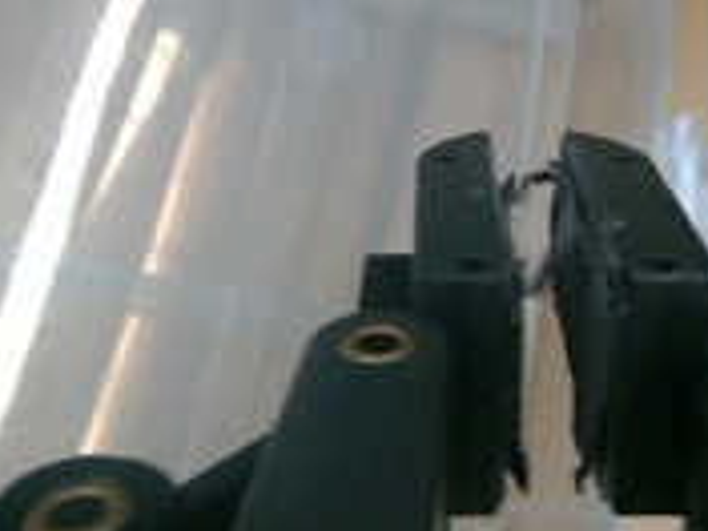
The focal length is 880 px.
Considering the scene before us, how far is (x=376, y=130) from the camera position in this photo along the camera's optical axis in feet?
0.757

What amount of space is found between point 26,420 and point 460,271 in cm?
15.7

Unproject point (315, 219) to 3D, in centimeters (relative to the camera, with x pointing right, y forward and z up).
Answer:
(-0.9, 22.5, 1.2)

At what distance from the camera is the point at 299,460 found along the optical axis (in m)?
0.064

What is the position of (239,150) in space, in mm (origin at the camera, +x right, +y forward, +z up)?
(-29, 231, 30)

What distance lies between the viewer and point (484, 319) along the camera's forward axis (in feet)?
0.276

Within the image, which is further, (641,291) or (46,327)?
(46,327)

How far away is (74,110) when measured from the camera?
9.18 inches

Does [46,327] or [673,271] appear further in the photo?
[46,327]

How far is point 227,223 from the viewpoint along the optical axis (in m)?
0.227

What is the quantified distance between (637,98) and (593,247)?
0.121 meters

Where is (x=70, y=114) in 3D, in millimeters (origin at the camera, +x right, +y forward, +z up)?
(-72, 233, 39)

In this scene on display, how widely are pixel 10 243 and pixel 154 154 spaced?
40 millimetres

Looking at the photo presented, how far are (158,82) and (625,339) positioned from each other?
18.3 centimetres

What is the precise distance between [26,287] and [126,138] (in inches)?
1.74

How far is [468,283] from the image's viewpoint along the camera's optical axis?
84 mm

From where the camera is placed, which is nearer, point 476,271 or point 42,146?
point 476,271

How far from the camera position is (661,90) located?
0.191 meters

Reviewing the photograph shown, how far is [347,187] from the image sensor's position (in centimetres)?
22.7

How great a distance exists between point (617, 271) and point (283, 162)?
0.155 m

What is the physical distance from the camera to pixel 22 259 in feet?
0.728
